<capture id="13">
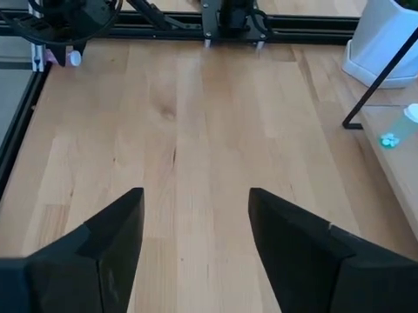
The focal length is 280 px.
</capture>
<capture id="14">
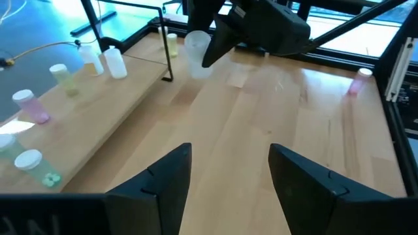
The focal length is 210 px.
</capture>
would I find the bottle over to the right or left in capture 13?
Right
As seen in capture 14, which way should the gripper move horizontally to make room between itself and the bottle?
Right
